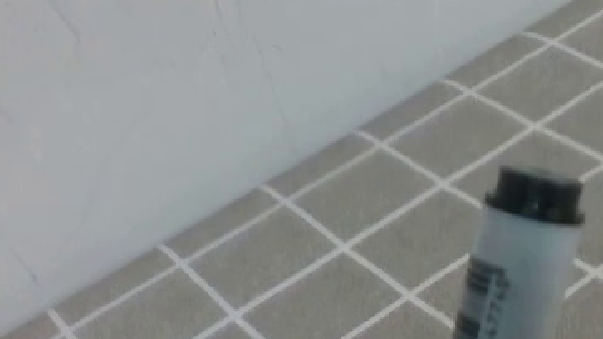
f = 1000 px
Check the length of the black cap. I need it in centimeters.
1.2 cm
